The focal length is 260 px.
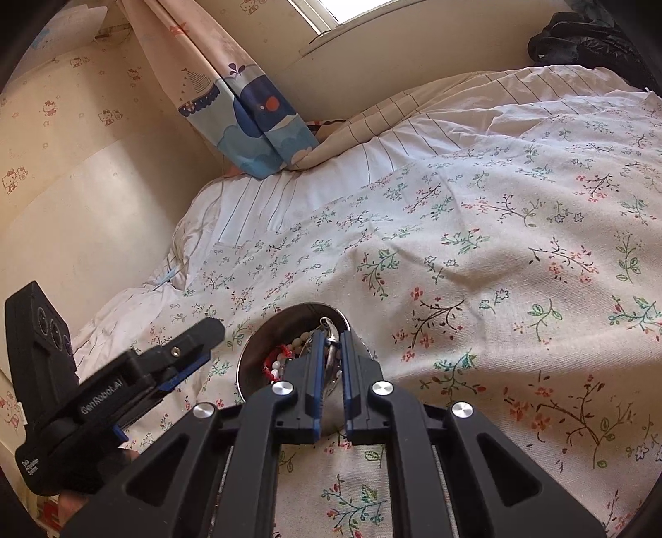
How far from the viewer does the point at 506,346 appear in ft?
0.349

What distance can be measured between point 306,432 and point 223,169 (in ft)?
4.340

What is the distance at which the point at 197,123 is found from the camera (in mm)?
739

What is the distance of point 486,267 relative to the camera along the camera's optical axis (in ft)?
0.492

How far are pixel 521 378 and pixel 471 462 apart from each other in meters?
0.077

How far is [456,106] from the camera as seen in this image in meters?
0.450

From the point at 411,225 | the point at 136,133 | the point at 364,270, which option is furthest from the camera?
the point at 136,133

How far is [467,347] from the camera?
12.8cm

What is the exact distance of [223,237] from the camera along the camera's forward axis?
63.8 centimetres

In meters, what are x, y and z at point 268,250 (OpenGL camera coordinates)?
(-0.122, 0.051, -0.471)

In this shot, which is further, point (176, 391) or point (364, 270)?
point (176, 391)

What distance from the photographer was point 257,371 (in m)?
0.198

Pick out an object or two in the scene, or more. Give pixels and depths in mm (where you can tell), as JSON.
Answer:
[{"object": "tin", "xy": [252, 364], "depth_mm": 198}, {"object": "silver bangle", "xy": [329, 331]}]

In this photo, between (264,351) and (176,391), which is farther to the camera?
(176,391)

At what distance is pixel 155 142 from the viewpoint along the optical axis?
0.816m

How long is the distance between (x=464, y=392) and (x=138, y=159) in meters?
1.217

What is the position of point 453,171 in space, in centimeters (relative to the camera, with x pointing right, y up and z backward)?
(15.7, 13.8, -28.6)

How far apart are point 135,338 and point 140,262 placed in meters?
0.482
